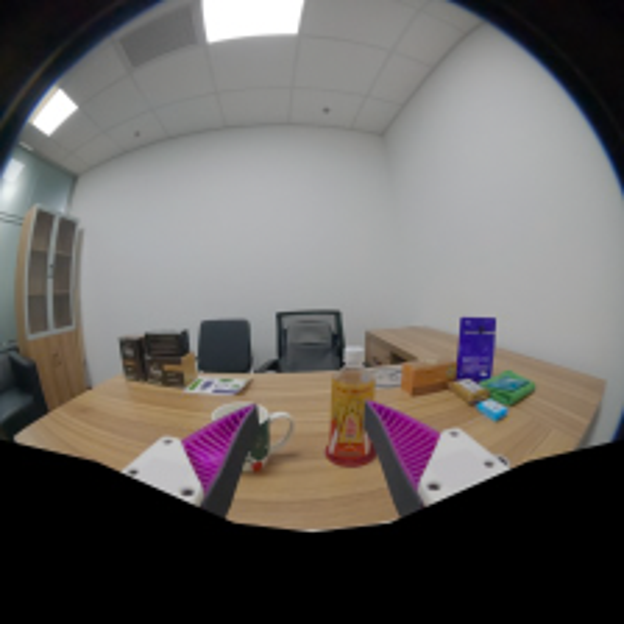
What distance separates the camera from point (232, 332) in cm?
161.6

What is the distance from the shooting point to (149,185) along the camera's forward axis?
5.192ft

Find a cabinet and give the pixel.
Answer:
(51, 285)

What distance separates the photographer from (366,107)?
1477 mm

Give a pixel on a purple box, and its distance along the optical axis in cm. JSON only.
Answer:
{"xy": [477, 346], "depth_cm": 58.2}

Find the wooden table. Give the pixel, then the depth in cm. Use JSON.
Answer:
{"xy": [307, 497], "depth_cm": 25.8}

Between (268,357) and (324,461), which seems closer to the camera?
(324,461)

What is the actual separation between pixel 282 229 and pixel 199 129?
135.6cm

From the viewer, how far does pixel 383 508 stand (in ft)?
0.729

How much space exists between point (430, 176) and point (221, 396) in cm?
172.3

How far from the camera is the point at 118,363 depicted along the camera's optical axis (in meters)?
1.643

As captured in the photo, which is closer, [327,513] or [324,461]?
[327,513]

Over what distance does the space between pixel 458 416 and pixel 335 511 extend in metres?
0.351

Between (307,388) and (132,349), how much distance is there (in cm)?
57.3

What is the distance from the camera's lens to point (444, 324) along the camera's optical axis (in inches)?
55.12

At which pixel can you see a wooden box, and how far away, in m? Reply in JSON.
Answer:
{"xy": [424, 371], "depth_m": 0.568}

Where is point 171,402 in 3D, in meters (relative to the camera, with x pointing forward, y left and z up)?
(0.527, 0.374, -0.242)

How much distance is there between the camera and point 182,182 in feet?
5.391

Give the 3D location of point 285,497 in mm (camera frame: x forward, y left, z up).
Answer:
(257, 38, -255)

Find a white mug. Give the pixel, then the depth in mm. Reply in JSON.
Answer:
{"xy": [268, 430], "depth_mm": 334}

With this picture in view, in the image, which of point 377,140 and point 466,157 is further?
point 377,140

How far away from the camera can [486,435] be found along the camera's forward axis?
326 millimetres
